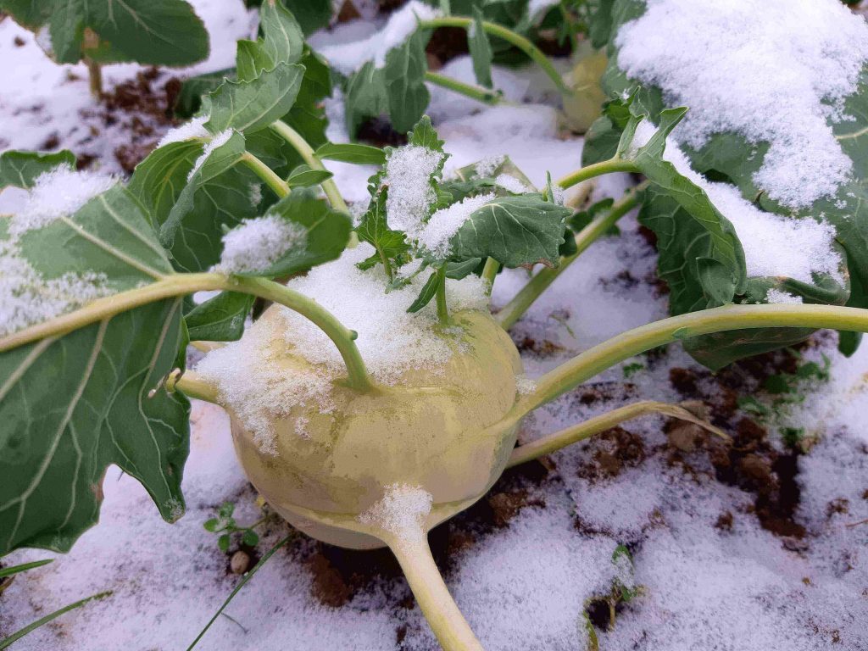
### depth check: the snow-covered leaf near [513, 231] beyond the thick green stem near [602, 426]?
No

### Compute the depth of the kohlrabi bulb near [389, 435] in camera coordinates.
Approximately 30.4 cm

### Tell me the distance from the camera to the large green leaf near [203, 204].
Approximately 36.5 cm

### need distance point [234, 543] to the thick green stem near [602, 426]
Approximately 14.6 cm

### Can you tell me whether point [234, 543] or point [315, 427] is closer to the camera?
Point [315, 427]

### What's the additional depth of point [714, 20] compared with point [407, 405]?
Approximately 5.9 cm

